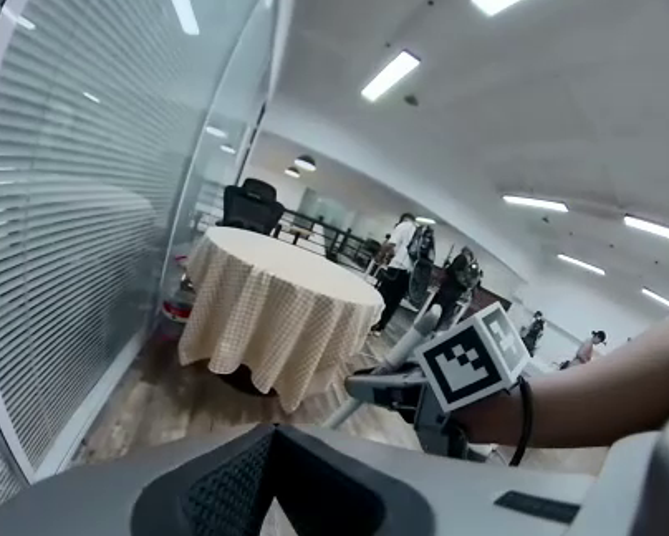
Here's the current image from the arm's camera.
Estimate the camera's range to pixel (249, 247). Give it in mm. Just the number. 1130
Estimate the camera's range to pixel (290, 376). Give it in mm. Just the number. 989
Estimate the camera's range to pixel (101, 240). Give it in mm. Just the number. 537
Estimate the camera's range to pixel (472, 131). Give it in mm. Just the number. 3939
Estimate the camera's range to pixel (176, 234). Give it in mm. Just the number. 1191
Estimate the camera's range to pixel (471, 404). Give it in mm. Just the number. 199
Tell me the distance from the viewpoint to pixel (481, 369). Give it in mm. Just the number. 191
